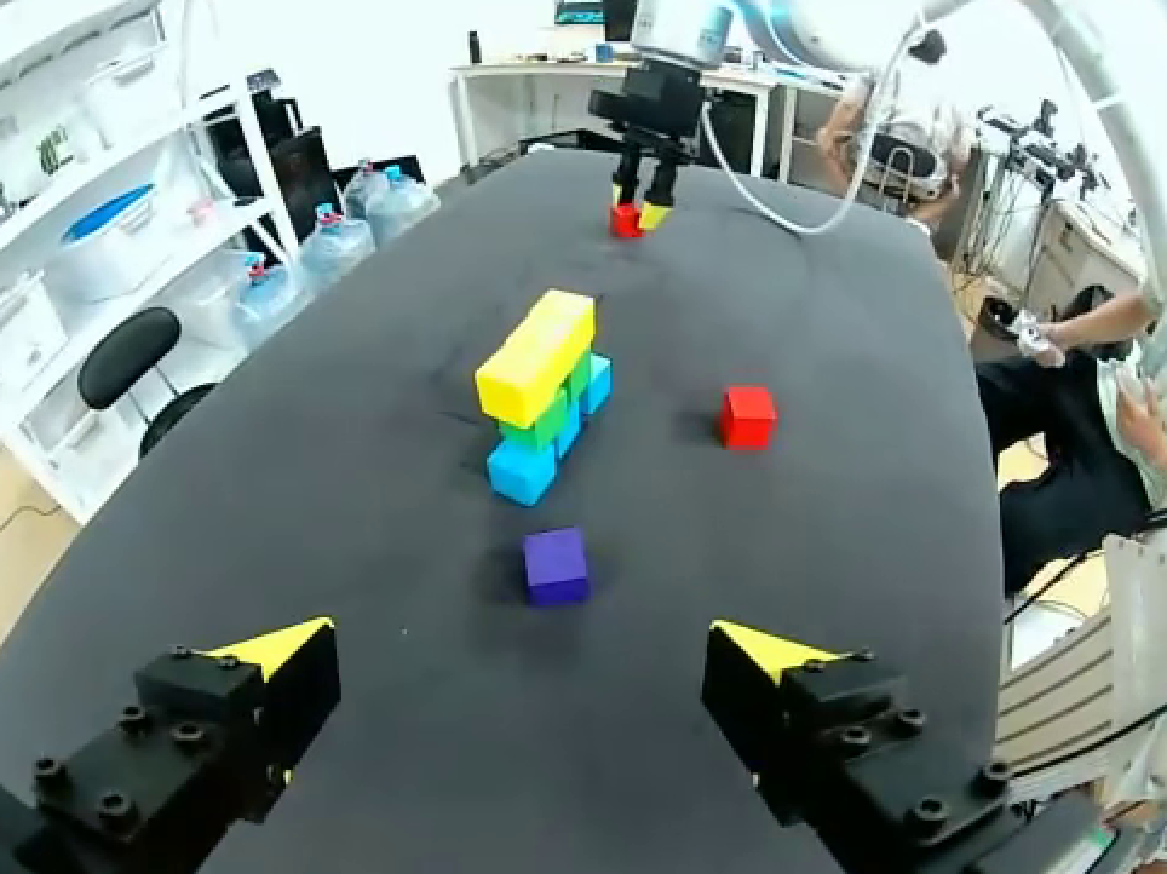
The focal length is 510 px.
Not the length, the width: how wide is the yellow cube at (521, 381)?
3.8 cm.
need width of the purple cube at (553, 553)
3.1 cm.
Depth estimate for the yellow cube at (521, 381), please.
26.0 cm.
